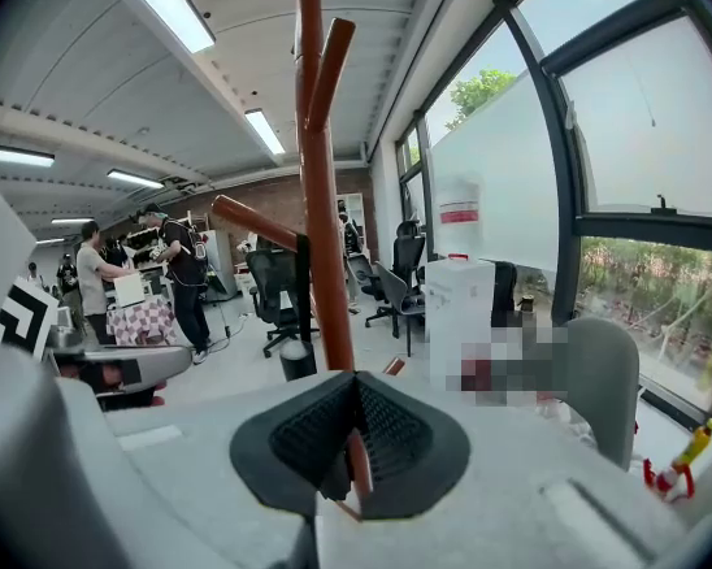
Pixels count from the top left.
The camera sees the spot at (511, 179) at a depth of 1.03 metres.
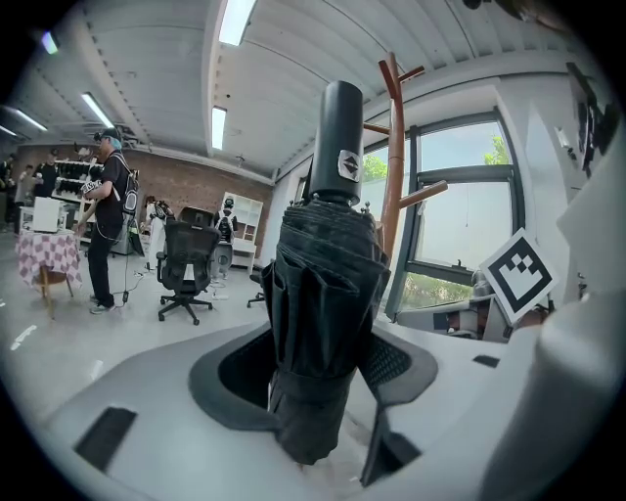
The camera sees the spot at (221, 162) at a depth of 3.02 metres.
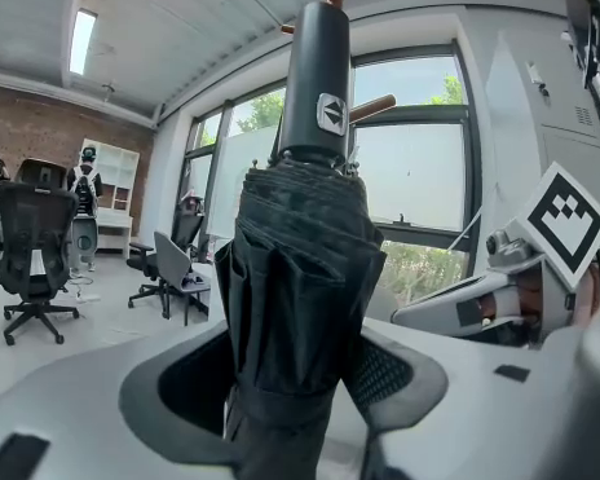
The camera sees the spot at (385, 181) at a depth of 1.26 metres.
